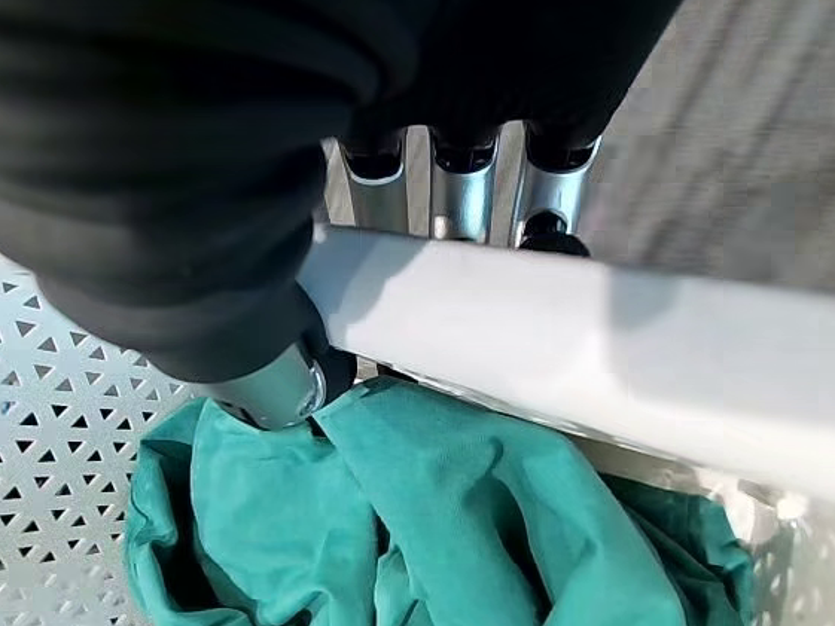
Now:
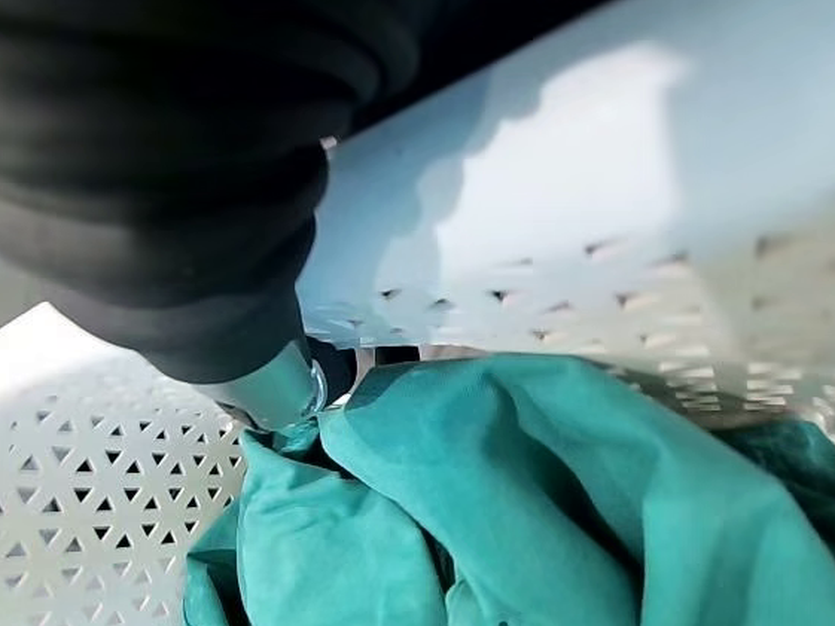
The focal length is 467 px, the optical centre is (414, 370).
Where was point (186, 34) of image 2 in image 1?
on the gripper
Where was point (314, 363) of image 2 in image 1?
on the gripper
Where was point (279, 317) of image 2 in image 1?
on the gripper
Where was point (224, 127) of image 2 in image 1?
on the gripper
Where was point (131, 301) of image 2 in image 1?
on the gripper
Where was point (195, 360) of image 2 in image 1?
on the gripper
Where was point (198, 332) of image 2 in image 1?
on the gripper
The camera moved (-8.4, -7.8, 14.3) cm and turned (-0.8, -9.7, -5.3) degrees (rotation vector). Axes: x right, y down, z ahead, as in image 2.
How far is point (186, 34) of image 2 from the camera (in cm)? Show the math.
In image 1: it moves with the camera, so can't triangulate
Depth by eye: about 3.9 cm
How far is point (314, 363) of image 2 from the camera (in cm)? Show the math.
In image 1: it moves with the camera, so can't triangulate
Depth by eye: about 10.5 cm
